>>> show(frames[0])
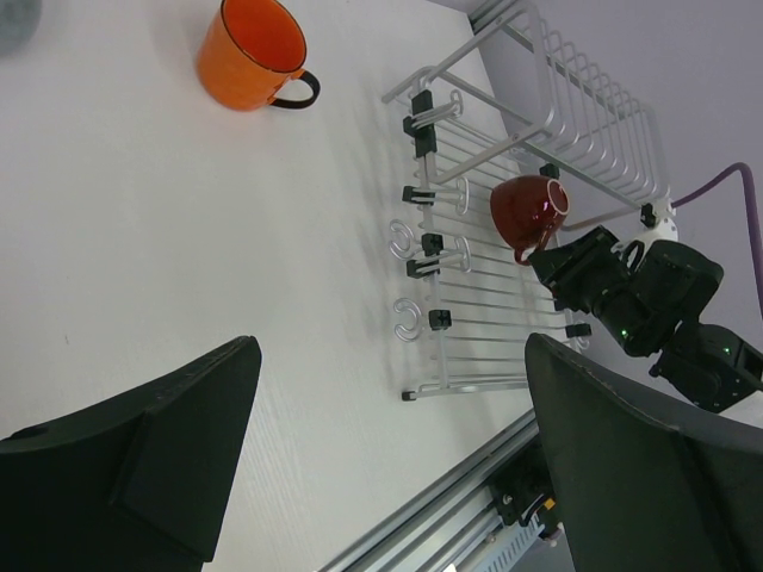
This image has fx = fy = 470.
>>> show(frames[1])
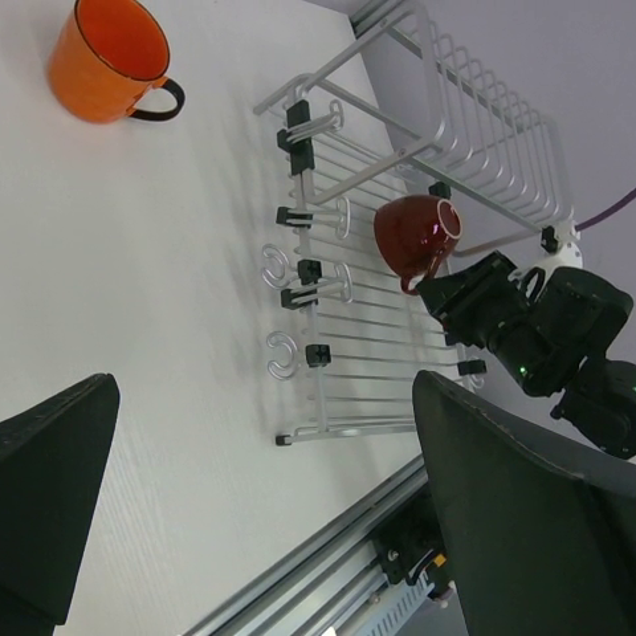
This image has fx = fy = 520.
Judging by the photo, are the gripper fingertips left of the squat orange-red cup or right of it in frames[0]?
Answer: right
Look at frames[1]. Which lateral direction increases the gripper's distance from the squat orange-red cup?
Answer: right
